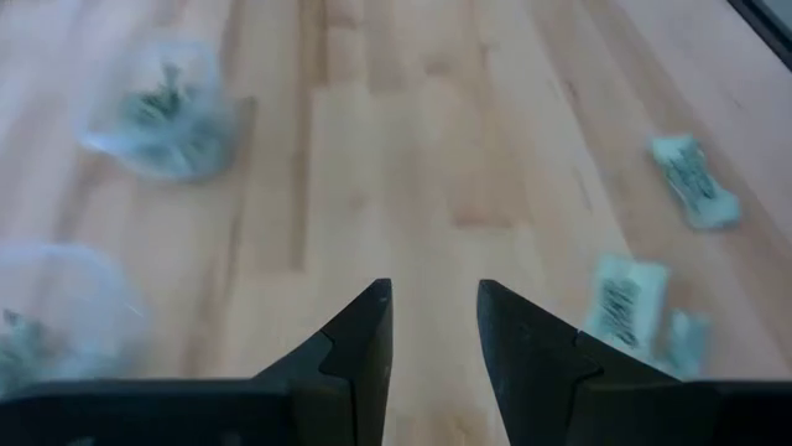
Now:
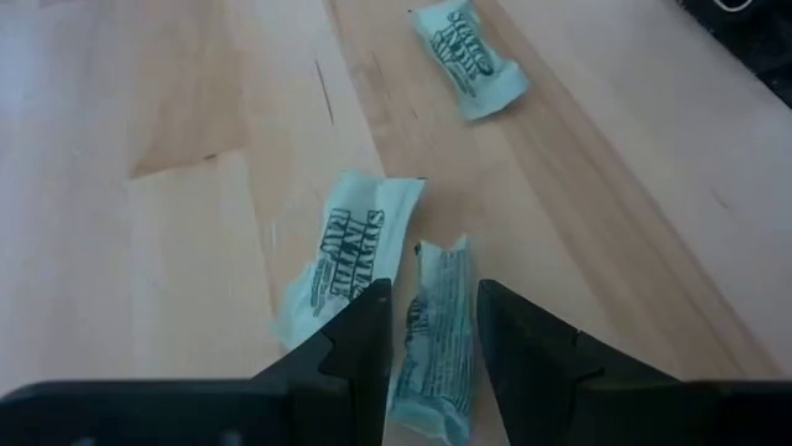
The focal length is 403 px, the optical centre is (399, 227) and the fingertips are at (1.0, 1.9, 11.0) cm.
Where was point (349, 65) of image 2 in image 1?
[600, 172]
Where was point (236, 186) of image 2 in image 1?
[529, 250]
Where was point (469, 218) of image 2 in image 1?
[697, 300]
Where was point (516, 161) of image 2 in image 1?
[731, 265]
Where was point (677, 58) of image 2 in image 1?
out of view
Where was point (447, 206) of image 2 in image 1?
[678, 288]
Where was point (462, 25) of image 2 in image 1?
[692, 160]
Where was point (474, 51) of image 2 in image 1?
[700, 180]
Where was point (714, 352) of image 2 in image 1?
out of view
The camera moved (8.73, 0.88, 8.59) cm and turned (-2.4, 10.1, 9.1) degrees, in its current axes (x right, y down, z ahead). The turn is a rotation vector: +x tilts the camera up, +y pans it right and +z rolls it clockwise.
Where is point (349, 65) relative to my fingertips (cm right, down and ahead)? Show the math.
Match in image 1: (600, 172)
Lens distortion: small
Without the rotation = (600, 172) rotated by (2.4, -10.1, -9.1) degrees = (508, 135)
Parallax in x = 508 − 349 = 159 px
Pixels from centre = 508 − 399 = 109 px
Depth = (focal length × move right − pixels from centre × move ahead) / parallax = (403 × 8.73 − 109 × 8.59) / 159 = (3518.19 − 936.31) / 159 = 2581.88 / 159 = 16.2 cm
Right of the camera = (x − centre x) × depth / focal length = (349 − 399) × 16.2 / 403 = -2.0 cm
Down from the camera = (y − centre y) × depth / focal length = (65 − 227) × 16.2 / 403 = -6.5 cm
From the fingertips = (right, down, depth) − fingertips = (-2.0, -6.5, 16.2) − (1.0, 1.9, 11.0) = (-3.0, -8.4, 5.2) cm
If I closed now, would that point be between the fingertips? no
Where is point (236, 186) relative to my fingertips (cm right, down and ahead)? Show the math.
Match in image 1: (529, 250)
Lens distortion: small
Without the rotation = (529, 250) rotated by (2.4, -10.1, -9.1) degrees = (455, 218)
Parallax in x = 455 − 236 = 219 px
Pixels from centre = 455 − 399 = 56 px
Depth = (focal length × move right − pixels from centre × move ahead) / parallax = (403 × 8.73 − 56 × 8.59) / 219 = (3518.19 − 481.04) / 219 = 3037.15 / 219 = 13.9 cm
Right of the camera = (x − centre x) × depth / focal length = (236 − 399) × 13.9 / 403 = -5.6 cm
Down from the camera = (y − centre y) × depth / focal length = (186 − 227) × 13.9 / 403 = -1.4 cm
From the fingertips = (right, down, depth) − fingertips = (-5.6, -1.4, 13.9) − (1.0, 1.9, 11.0) = (-6.6, -3.3, 2.9) cm
If I closed now, would that point be between the fingertips? no
